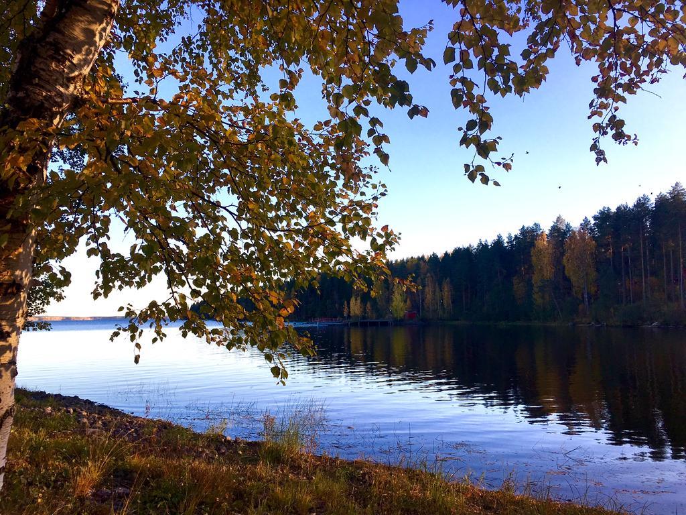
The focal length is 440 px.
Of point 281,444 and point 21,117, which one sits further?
point 281,444

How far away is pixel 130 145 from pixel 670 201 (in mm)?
88208

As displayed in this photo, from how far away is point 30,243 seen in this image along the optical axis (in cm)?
341

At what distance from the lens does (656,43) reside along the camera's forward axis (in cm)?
350

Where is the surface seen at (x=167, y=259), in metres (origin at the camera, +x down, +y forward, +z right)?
(0.02, 4.40, -1.73)

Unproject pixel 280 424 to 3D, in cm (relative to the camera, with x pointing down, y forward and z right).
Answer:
(596, 1591, -224)

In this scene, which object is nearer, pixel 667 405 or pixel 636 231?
pixel 667 405

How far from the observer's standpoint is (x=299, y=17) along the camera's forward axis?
3746 mm

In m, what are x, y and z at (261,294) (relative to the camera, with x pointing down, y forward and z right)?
(0.38, 4.60, -0.84)

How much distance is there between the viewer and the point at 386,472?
9.06 metres

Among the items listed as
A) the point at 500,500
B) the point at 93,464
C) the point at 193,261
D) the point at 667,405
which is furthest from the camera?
the point at 667,405

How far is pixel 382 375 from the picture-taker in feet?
102

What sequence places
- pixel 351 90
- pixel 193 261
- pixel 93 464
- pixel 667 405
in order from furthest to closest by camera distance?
pixel 667 405, pixel 93 464, pixel 193 261, pixel 351 90

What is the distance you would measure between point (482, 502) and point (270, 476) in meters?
3.77

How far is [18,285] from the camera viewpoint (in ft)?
10.7

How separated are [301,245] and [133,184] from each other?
2495mm

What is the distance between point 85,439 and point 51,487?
8.59 ft

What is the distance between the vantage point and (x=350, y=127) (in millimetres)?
3025

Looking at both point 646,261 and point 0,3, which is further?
point 646,261

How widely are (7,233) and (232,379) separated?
29.2 meters

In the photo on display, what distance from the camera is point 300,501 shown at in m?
6.32

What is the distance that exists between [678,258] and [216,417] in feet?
273

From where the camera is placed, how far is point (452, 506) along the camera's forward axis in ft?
23.1
